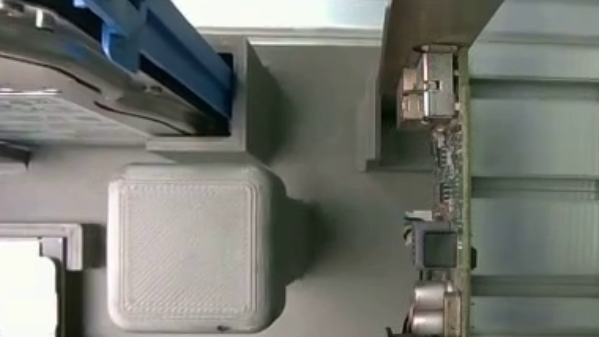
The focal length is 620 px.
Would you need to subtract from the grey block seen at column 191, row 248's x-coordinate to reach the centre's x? no
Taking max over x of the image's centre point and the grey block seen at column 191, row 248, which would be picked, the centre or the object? the centre
